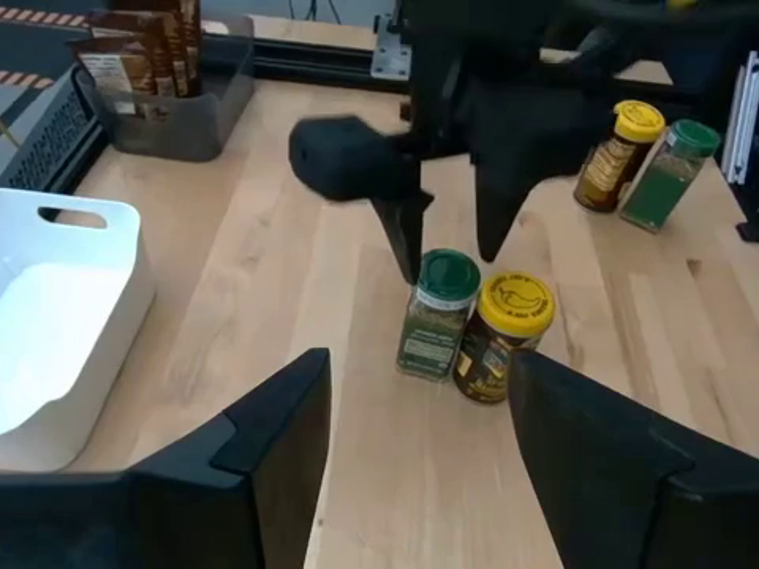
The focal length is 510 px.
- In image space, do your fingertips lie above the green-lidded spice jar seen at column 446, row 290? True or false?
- False.
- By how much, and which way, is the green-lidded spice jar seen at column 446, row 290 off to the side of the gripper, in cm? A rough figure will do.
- Roughly 4 cm to the right for the green-lidded spice jar seen at column 446, row 290.
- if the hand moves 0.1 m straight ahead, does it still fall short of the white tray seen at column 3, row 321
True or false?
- True.
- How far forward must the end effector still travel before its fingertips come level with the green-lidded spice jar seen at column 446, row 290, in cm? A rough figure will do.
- Looks like 22 cm.
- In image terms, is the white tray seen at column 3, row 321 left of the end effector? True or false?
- True.
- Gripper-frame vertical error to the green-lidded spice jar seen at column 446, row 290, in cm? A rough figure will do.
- The TCP, moving up or down in gripper coordinates to center on the green-lidded spice jar seen at column 446, row 290, needs to go 6 cm down.
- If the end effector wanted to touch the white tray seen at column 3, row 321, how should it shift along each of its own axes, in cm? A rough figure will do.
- Using the gripper's own axes, the move from the fingertips to the white tray seen at column 3, row 321 is 31 cm to the left, 11 cm down and 28 cm forward.
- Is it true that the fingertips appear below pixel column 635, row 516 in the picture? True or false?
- False.
